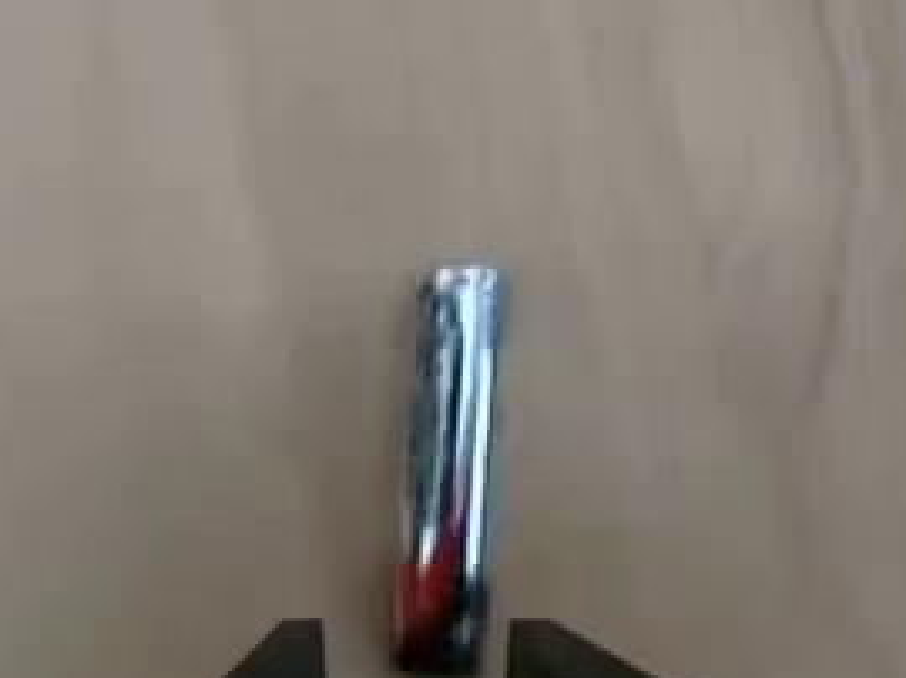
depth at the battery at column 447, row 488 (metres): 0.113
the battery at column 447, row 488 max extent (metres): 0.042
